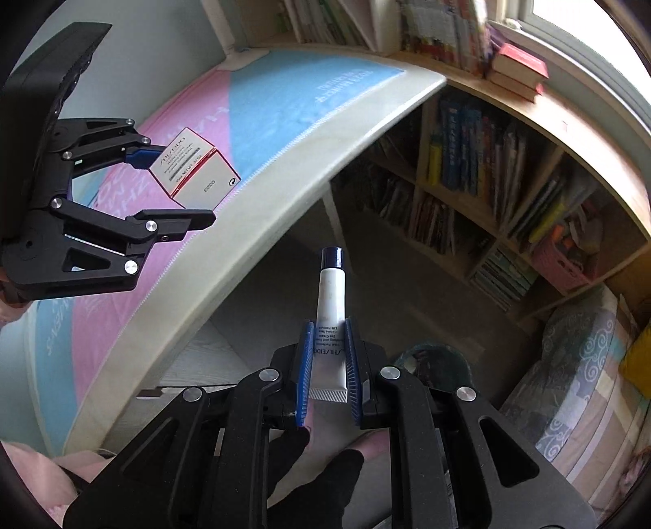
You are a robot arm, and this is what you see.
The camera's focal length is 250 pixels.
From this vantage point, how far off is the white cream tube at (332, 301)?
=> 12.2 cm or so.
Give me the difference in range between the bin at (431, 362) and pixel (293, 211), the first being farther.
=> Approximately 47.5 cm.
Can you tell how far pixel (218, 337) is from the camera?
=> The depth is 92.7 cm.
Let me check the distance from pixel (218, 337) to the bin at (431, 362).
=> That's roughly 81.7 cm.
